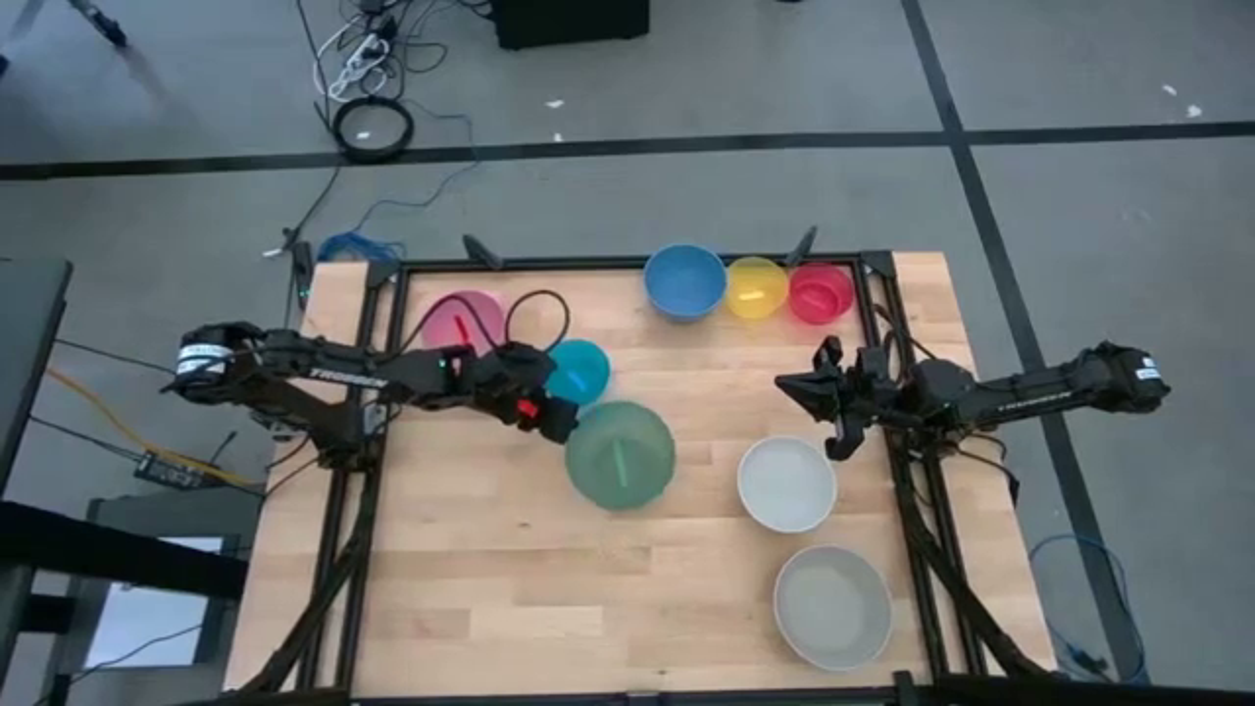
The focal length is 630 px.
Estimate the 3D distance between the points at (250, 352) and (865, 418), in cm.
78.4
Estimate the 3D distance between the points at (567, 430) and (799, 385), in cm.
32.1
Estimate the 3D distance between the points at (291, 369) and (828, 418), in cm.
66.4
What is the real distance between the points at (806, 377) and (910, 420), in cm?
15.1
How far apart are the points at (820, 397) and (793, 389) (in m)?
0.039
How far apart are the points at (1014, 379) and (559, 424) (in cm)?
61.9
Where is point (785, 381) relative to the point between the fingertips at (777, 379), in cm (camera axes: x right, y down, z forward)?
0.9, 0.2, -0.8
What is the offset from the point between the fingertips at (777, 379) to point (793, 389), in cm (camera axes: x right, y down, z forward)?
2.0, 1.3, -0.5
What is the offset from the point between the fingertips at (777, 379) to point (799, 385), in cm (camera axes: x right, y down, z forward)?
2.6, 0.7, -1.1
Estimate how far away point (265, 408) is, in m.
0.783
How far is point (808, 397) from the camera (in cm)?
84.3
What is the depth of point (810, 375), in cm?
84.7
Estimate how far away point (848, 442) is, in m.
0.779
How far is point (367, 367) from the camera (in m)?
0.753
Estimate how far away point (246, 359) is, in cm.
73.2
